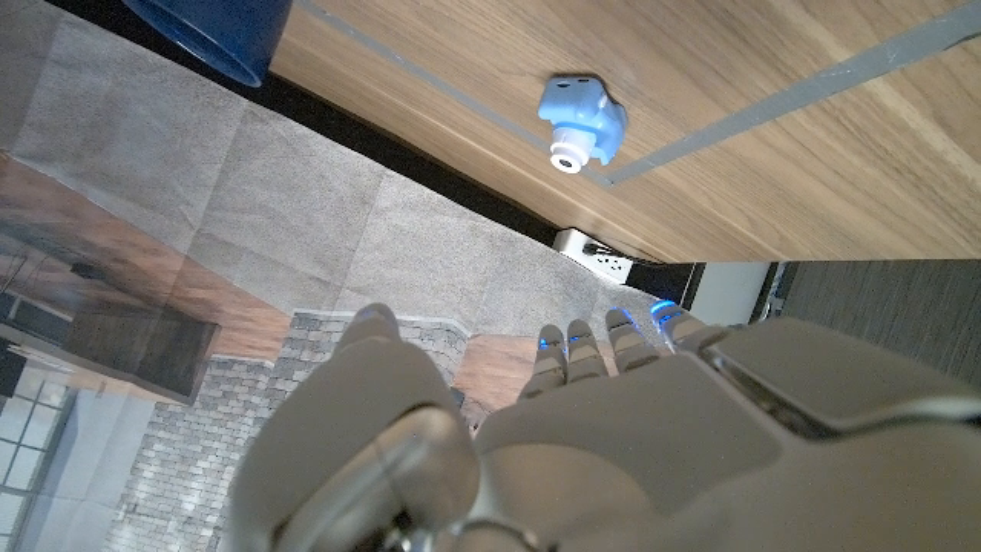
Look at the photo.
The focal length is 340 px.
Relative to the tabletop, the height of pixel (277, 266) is 26.0 cm.
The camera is 17.6 cm above the tabletop.
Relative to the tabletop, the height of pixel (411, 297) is 22.2 cm.
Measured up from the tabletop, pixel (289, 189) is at 15.2 cm.
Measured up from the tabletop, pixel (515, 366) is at 25.9 cm.
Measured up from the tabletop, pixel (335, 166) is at 9.2 cm.
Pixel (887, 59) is 0.0 cm above the tabletop.
